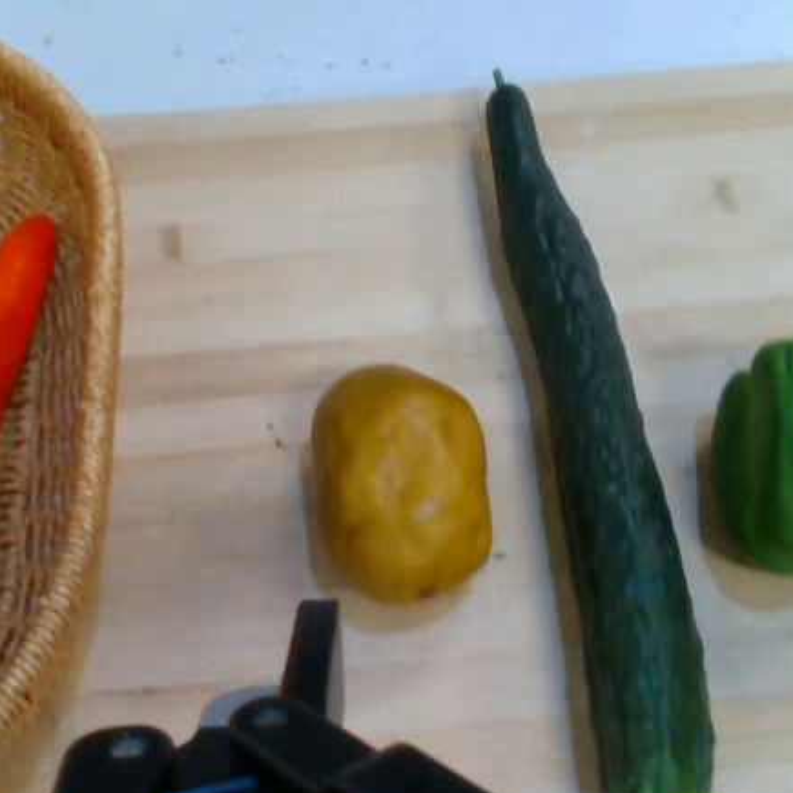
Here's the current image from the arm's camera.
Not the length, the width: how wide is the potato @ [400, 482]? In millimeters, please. About 60 millimeters
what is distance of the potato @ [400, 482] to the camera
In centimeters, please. About 36.9 centimeters
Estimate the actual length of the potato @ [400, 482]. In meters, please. About 0.086 meters
